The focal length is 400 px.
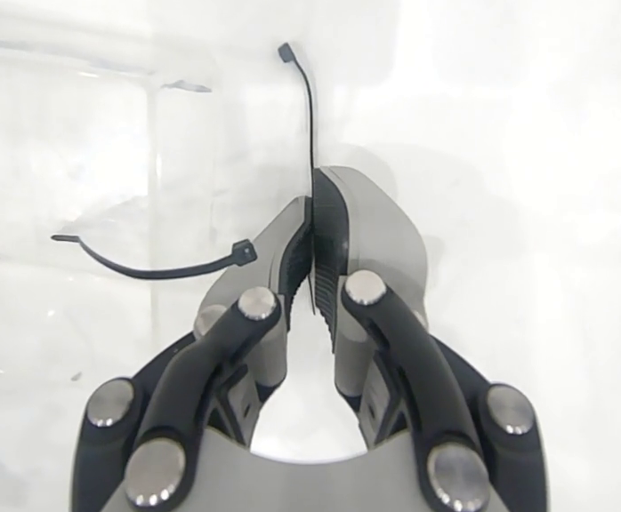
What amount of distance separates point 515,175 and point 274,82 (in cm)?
7.8

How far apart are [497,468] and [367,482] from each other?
0.068 feet

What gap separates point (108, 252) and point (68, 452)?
0.456 feet

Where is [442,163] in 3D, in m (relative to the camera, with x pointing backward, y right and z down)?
(-0.117, 0.040, -0.029)

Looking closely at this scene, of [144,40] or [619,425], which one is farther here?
[619,425]

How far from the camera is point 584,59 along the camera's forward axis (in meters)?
0.10

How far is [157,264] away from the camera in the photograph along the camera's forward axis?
0.488 ft

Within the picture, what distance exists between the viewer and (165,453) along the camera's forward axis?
0.06m

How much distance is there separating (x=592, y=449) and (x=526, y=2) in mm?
190

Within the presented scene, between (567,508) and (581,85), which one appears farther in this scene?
(567,508)

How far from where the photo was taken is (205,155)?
0.12m

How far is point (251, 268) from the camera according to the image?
0.313 ft

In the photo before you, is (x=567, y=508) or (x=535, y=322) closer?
(x=535, y=322)

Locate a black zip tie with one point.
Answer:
(310,110)

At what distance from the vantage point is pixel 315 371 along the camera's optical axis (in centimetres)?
17.6

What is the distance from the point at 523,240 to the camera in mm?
131

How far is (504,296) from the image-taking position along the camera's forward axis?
146 mm

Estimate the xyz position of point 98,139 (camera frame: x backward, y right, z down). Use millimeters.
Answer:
(-120, -67, -38)
